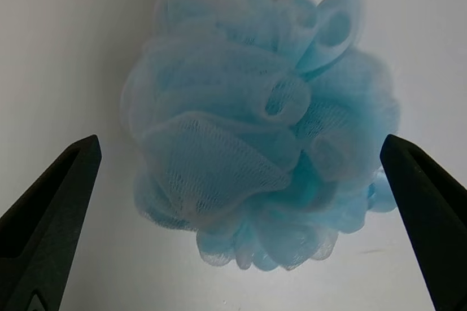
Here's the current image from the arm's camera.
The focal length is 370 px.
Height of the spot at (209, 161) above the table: 4.6 in
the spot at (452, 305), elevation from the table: 6.6 in
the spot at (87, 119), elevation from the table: 0.0 in
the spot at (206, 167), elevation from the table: 4.6 in
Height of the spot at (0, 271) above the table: 7.1 in
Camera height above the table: 9.6 in
